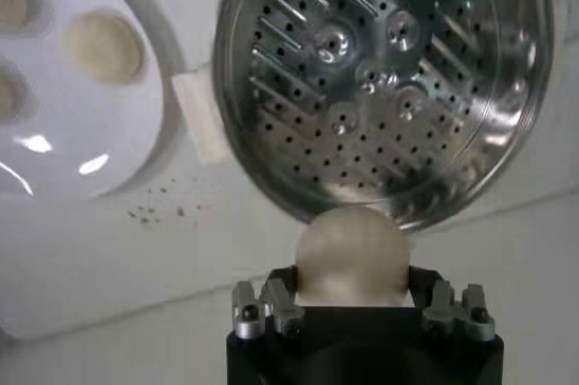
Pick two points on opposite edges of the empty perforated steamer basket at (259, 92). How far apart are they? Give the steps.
Real size ≈ 29.6 cm
Opposite edges: (221, 113), (538, 113)
Size in pixels = 538 − 221 = 317 px
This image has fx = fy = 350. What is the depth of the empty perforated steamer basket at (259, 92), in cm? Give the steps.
Depth = focal length × real size / size in pixels = 350 × 29.6 / 317 = 32.7 cm
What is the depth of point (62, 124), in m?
0.46
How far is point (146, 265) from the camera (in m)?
0.56
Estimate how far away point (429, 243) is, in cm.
60.8
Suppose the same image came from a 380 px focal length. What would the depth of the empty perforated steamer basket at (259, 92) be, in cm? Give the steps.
Depth = focal length × real size / size in pixels = 380 × 29.6 / 317 = 35.5 cm
